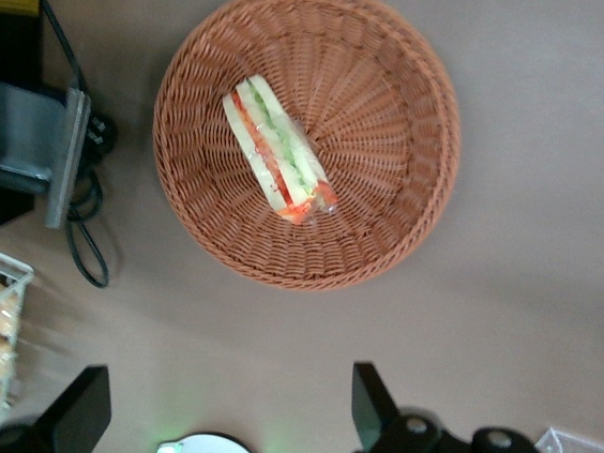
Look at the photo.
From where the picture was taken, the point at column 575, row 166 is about 42.4 cm away.
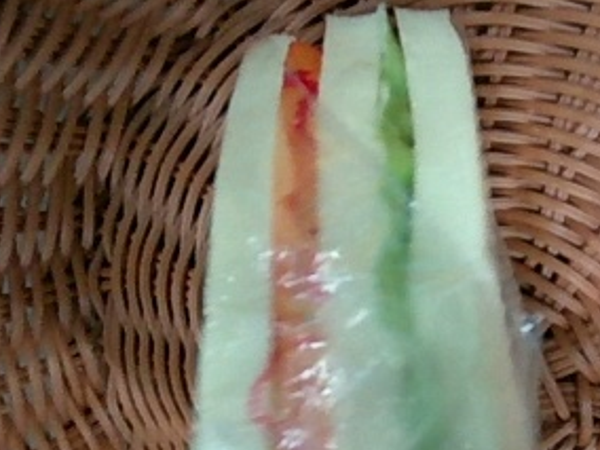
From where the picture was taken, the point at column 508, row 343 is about 12.8 cm away.
